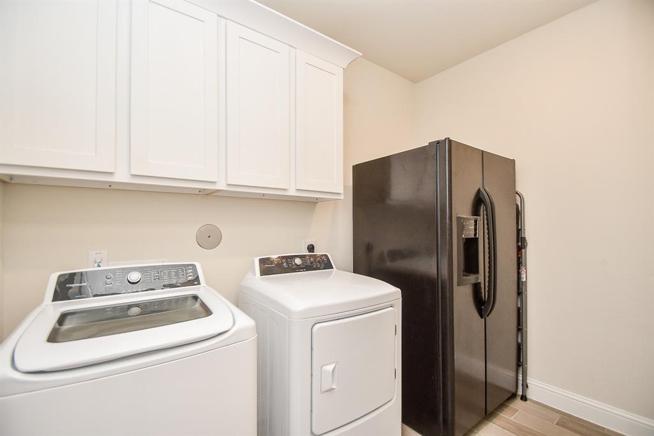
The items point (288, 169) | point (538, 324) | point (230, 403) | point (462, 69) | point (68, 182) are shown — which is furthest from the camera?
point (462, 69)

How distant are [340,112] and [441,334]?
4.86 ft

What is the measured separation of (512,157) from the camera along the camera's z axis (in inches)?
92.5

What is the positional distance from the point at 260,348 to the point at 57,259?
102 cm

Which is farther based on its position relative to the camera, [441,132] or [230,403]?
[441,132]

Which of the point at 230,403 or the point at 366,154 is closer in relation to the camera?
the point at 230,403

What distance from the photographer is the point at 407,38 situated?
7.56ft

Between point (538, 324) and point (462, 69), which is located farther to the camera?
point (462, 69)

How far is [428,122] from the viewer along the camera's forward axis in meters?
2.94

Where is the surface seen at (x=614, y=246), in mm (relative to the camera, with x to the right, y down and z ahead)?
(1795, 177, 1880)

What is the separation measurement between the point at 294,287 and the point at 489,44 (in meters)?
2.43

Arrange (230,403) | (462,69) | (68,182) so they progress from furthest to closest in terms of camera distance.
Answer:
(462,69) > (68,182) > (230,403)

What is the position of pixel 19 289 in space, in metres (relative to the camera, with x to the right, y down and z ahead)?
(-1.34, 0.31, 1.31)

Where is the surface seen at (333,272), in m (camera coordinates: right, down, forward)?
(0.04, 0.36, 1.99)

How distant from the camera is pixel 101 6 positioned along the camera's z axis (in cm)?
122

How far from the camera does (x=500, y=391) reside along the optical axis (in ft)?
6.66

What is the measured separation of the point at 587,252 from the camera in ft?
6.51

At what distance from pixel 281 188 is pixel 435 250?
0.95 meters

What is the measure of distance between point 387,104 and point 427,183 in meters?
1.34

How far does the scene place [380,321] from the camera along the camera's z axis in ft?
4.83

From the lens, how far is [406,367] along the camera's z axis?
6.19 ft

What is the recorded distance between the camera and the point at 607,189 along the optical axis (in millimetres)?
1912

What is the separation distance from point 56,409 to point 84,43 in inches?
50.4
